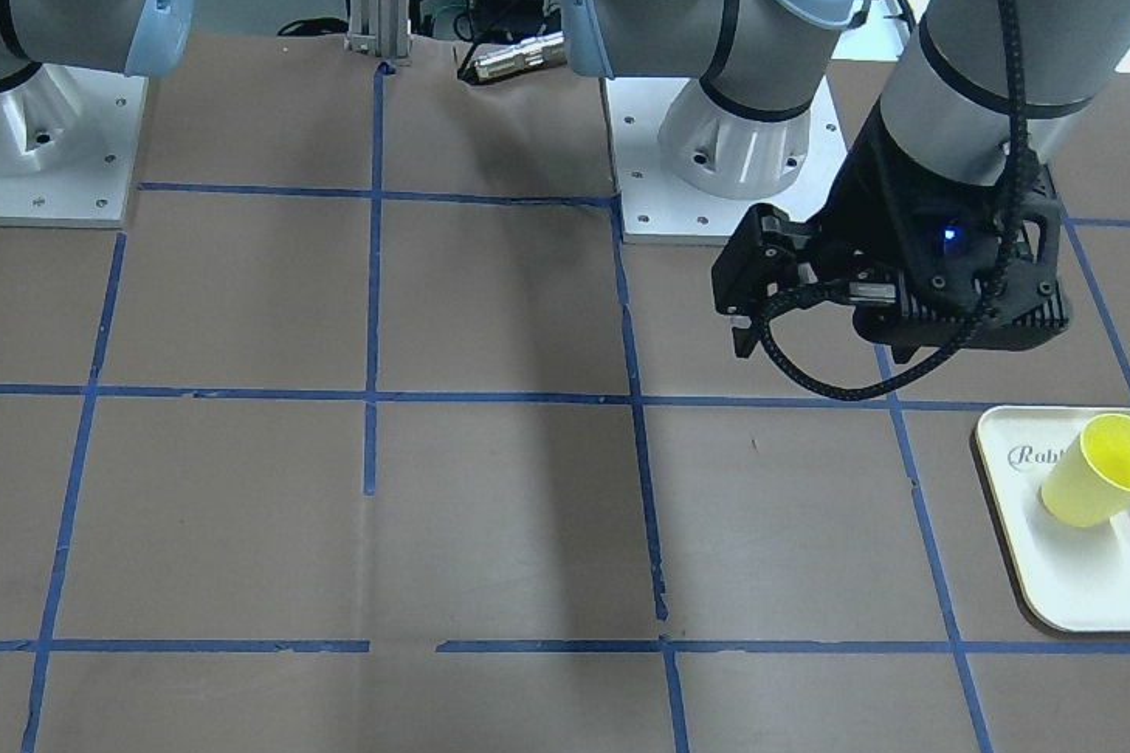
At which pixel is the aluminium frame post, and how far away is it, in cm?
(378, 2), 113.7 cm
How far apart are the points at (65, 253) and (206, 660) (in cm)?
45.1
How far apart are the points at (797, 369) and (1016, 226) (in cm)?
47.3
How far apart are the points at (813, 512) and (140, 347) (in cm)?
61.8
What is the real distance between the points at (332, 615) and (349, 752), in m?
0.112
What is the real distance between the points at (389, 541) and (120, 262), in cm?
39.6
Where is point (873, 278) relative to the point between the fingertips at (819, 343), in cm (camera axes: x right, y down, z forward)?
-0.3, -2.1, -8.7
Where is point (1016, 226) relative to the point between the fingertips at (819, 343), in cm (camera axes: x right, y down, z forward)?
6.8, -4.6, -8.6
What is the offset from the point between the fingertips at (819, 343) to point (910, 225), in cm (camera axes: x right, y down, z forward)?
-1.7, -2.8, -16.5
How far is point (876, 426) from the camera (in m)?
0.981
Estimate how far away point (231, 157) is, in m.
1.106
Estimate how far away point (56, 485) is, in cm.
91.4
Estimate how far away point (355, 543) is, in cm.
89.5
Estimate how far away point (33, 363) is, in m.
0.976
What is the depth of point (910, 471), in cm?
95.3
